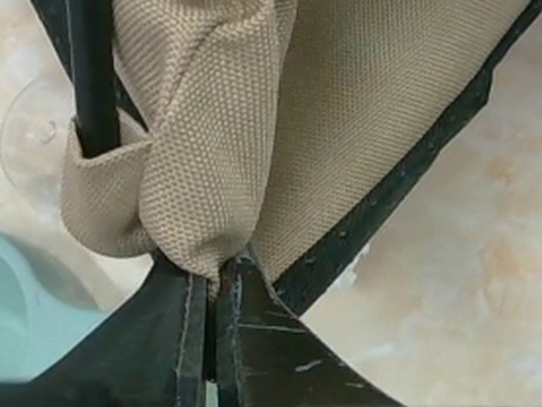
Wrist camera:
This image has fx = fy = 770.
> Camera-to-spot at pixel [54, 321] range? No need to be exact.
32 cm
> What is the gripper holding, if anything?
It is pinching a fold of beige woven fabric.
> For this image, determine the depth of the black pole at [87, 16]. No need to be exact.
11 cm
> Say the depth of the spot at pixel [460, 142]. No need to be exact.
39 cm
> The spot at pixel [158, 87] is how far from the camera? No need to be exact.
11 cm
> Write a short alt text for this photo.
A gripper's dark fingers pinch beige woven fabric with black trim above a pale marbled surface.
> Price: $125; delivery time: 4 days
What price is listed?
$125
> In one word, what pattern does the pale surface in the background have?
Marbled
